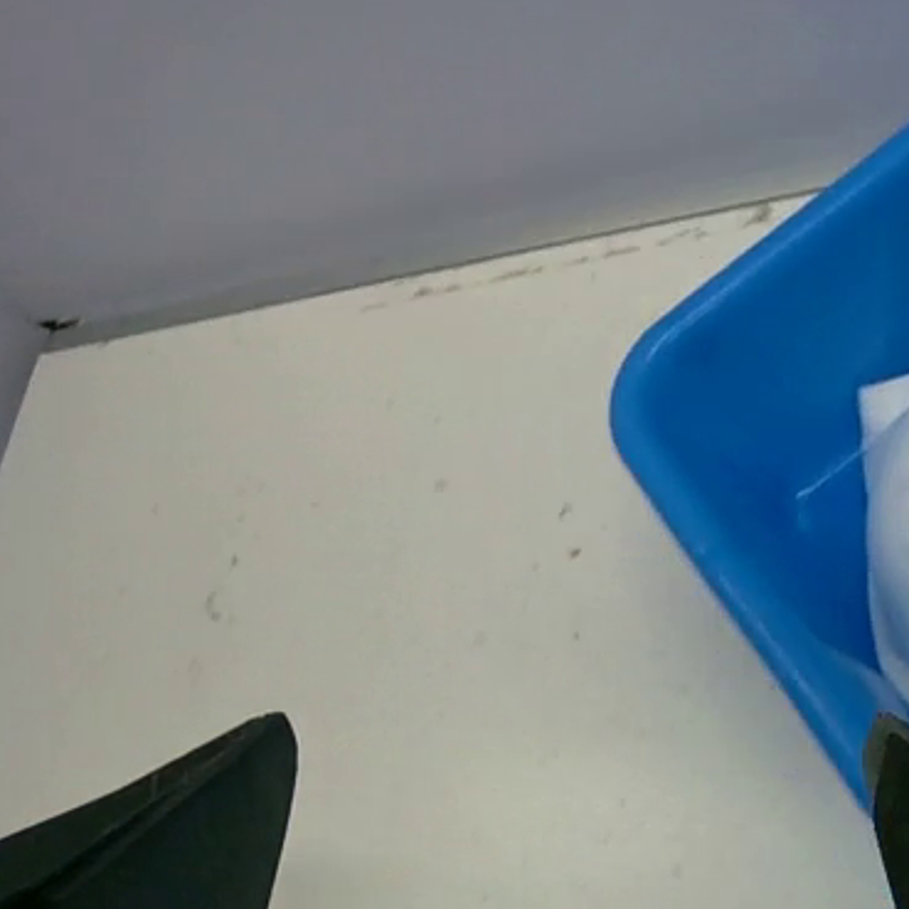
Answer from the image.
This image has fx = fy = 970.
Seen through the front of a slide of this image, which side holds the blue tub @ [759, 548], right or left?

right

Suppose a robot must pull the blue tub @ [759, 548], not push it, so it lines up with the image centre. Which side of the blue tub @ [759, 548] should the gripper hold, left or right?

left

